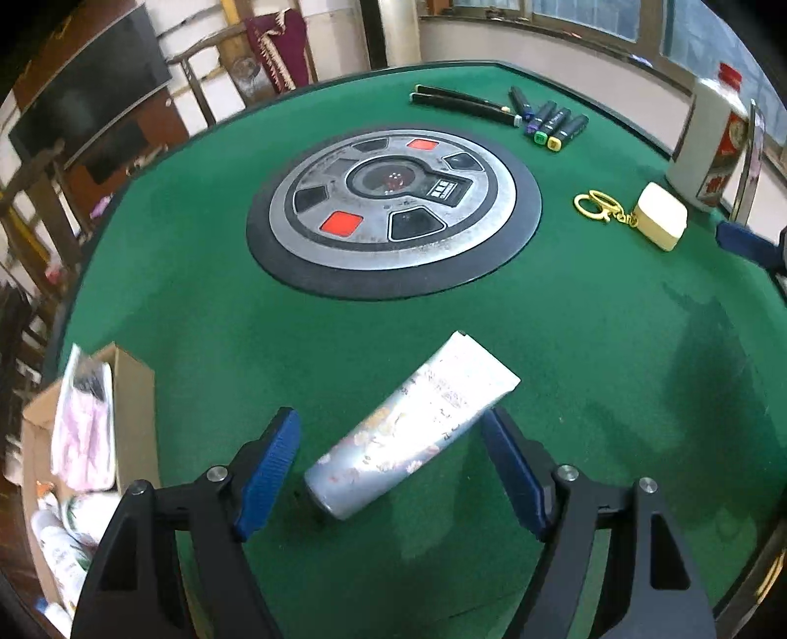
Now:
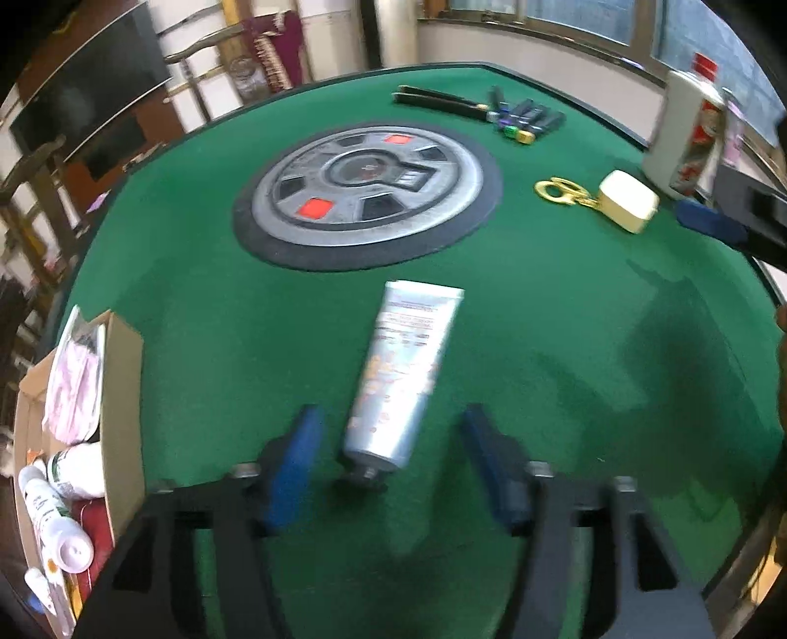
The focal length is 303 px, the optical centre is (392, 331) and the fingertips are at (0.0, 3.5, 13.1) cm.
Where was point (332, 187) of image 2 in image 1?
[357, 199]
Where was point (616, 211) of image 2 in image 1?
[652, 228]
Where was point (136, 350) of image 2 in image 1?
[147, 387]
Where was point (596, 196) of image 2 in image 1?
[633, 212]
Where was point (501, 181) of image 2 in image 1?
[538, 193]
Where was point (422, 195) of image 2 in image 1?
[458, 210]
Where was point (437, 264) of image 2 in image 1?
[483, 291]
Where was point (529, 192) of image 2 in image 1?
[567, 207]
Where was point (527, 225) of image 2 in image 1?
[568, 244]
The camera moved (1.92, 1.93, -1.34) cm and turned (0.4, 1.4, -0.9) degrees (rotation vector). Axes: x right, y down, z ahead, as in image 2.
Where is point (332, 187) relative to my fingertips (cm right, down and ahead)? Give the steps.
In image 1: (357, 199)
Lens distortion: too large to triangulate
Estimated depth ~ 21.7 cm
Right of the camera ~ -4.8 cm
Down from the camera ~ -11.4 cm
From the fingertips = (right, down, depth) - fingertips = (-4.8, -11.4, 21.7) - (0.0, 3.5, 13.1) = (-4.8, -14.9, 8.6) cm
Would the fingertips close on that exact spot? no
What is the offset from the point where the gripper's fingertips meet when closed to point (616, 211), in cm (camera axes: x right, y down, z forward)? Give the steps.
In image 1: (652, 228)
Lens distortion: noticeable, but triangulation still works here
With the camera's turn undone = (652, 228) rotated by (-0.4, -1.4, 0.9) degrees = (640, 236)
Parallax in y = 236 - 211 = 25 px
Pixels from centre = 236 - 331 = -95 px
Depth = (focal length * move down - pixels from centre * move ahead) / parallax = (303 * 1.93 - (-95) * (-1.34)) / 25 = (584.79 - 127.3) / 25 = 457.49 / 25 = 18.3 cm
Right of the camera ~ 18.4 cm
Down from the camera ~ -9.8 cm
From the fingertips = (right, down, depth) - fingertips = (18.4, -9.8, 18.3) - (0.0, 3.5, 13.1) = (18.4, -13.3, 5.2) cm
Would the fingertips close on that exact spot? no
